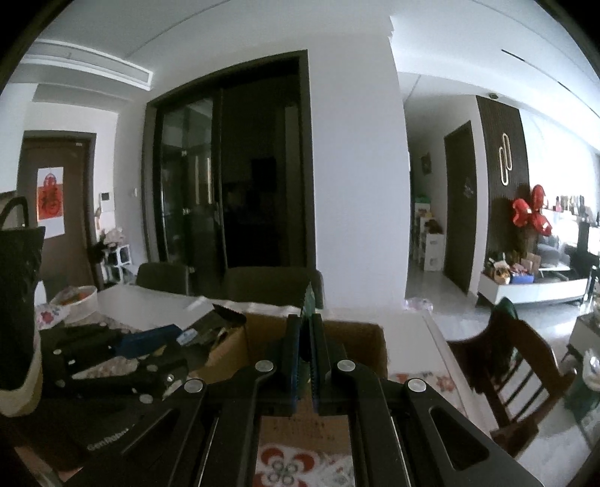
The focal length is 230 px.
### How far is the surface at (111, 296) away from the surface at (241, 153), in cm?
They're about 130.7 centimeters apart.

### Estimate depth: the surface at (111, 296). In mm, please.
783 millimeters or so.

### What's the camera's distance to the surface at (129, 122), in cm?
It's 150.3 centimeters away.

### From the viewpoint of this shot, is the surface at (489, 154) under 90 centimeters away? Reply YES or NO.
NO

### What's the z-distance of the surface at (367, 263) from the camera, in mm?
Close to 1416 millimeters.

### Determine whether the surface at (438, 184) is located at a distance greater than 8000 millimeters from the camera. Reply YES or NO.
NO

